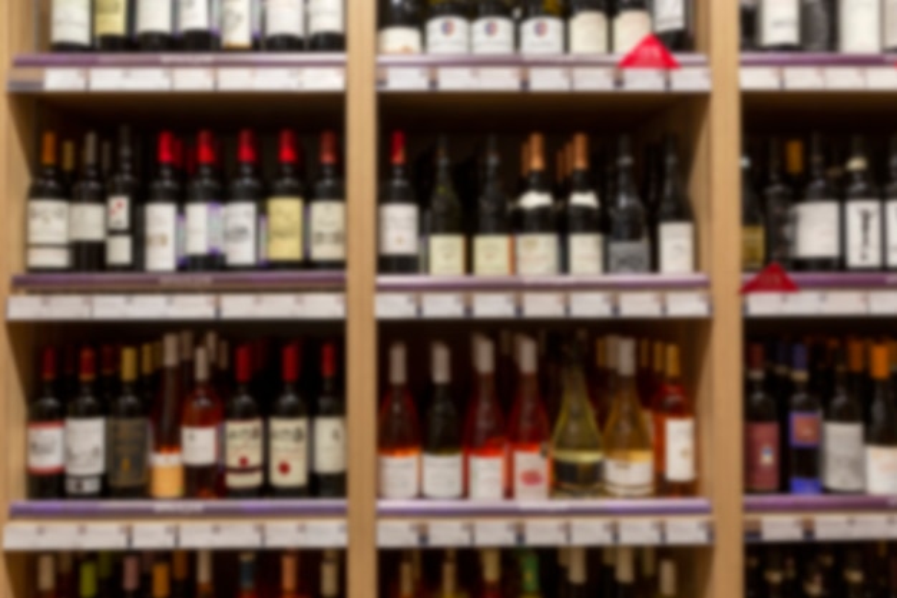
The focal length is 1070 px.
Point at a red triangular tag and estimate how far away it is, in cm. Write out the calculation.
Pixel: (648, 56)
Opposite edges: (621, 59), (672, 55)
Apparent size = √((672 - 621)² + (59 - 55)²) = 51 px
Real size ≈ 10.1 cm
Distance = focal length × real size / apparent size = 1070 × 10.1 / 51 = 211.9 cm
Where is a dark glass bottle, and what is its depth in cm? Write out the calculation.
Pixel: (288, 432)
Opposite edges: (287, 496), (290, 343)
Apparent size = √((290 - 287)² + (496 - 343)²) = 153 px
Real size ≈ 30.3 cm
Distance = focal length × real size / apparent size = 1070 × 30.3 / 153 = 211.9 cm
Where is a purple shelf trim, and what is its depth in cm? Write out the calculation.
Pixel: (176, 508)
Opposite edges: (10, 511), (343, 508)
Apparent size = √((343 - 10)² + (511 - 508)²) = 333 px
Real size ≈ 64.4 cm
Distance = focal length × real size / apparent size = 1070 × 64.4 / 333 = 206.9 cm
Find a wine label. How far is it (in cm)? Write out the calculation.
Pixel: (288, 452)
Opposite edges: (287, 418), (288, 486)
Apparent size = √((288 - 287)² + (486 - 418)²) = 68 px
Real size ≈ 13.6 cm
Distance = focal length × real size / apparent size = 1070 × 13.6 / 68 = 214.0 cm
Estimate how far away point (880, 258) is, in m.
2.157
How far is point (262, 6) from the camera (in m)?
2.197
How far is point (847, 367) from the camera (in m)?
2.233
